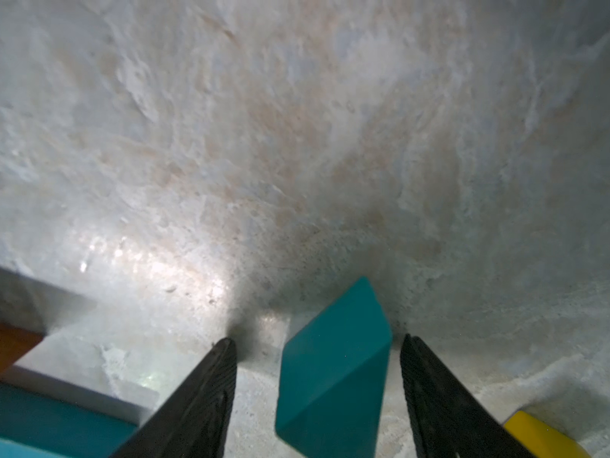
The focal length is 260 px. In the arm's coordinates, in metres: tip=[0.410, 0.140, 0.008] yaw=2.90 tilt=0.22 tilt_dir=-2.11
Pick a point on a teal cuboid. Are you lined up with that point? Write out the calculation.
Teal cuboid: pixel (318, 433)
Going straight down, the gripper lands at: (314, 373)
Error right in the image: about 0.000 m
Error up in the image: about -0.002 m
Image right, in the arm's axes = (cos(yaw), sin(yaw)) = (cos(2.90), sin(2.90)) = (-0.971, 0.239)
Image up, in the arm's axes = (-sin(yaw), cos(yaw)) = (-0.239, -0.971)
Move = error right * image right + error up * image up = 0.000 * (-0.971, 0.239) + (-0.002) * (-0.239, -0.971) = (0.000, 0.002) m
Goal = tip + move = (0.410, 0.140) + (0.000, 0.002) = (0.410, 0.142) m
Distance to move = sqrt(0.000^2 + 0.002^2) = 0.002 m
Lined up (within 0.02 m)? 0.002 < 0.02, so yes
